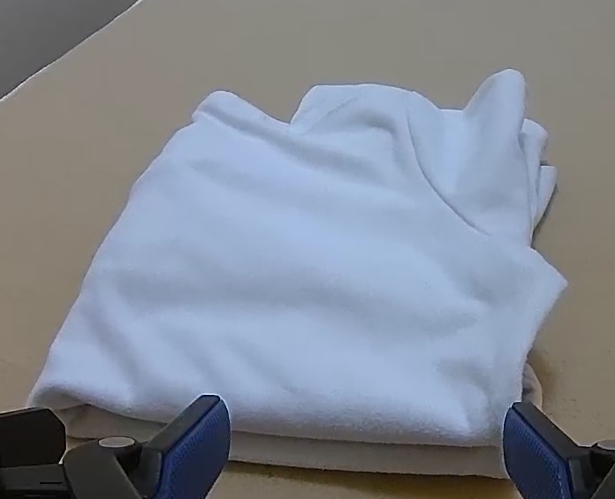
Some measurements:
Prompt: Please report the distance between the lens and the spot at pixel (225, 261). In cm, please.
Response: 27.2 cm.

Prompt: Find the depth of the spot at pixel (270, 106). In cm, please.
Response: 55.9 cm.

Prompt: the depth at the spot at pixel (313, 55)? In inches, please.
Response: 25.1 in.

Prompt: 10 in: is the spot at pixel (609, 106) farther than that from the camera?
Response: Yes.

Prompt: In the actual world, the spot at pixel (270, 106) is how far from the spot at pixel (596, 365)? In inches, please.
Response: 14.4 in.

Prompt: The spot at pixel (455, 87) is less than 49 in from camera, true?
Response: Yes.

